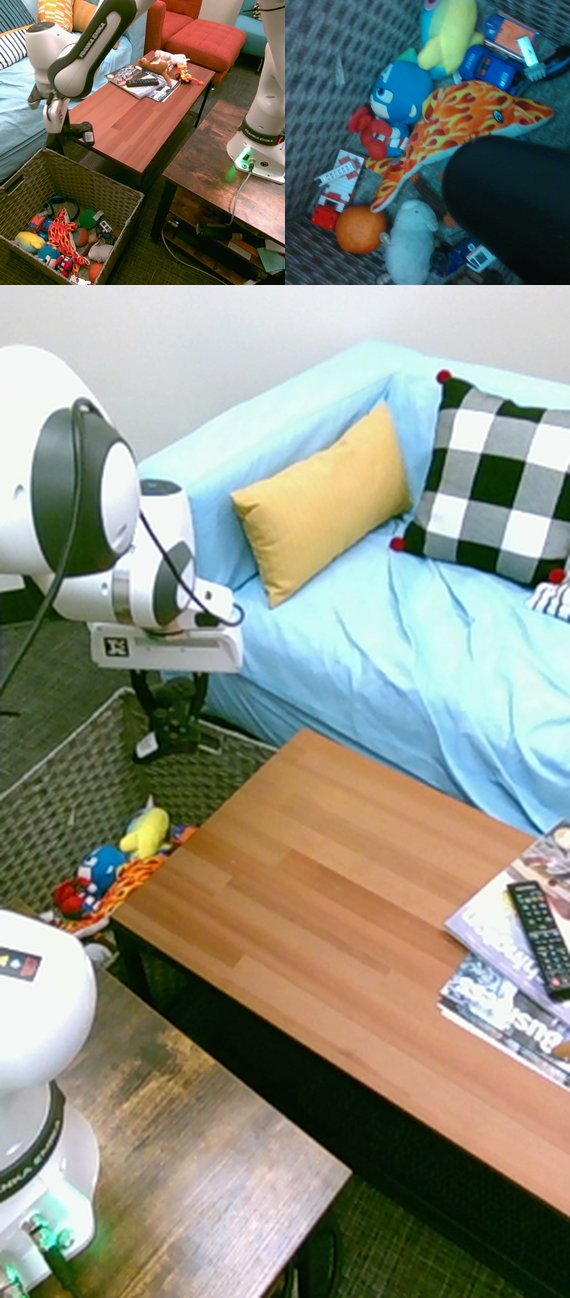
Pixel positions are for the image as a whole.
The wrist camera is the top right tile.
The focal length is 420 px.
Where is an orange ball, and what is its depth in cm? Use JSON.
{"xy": [360, 229], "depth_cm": 64.1}
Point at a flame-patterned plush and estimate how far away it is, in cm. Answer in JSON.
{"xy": [464, 121], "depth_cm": 60.4}
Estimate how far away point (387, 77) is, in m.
0.605
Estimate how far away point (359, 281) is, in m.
0.616
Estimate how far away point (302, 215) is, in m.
0.688
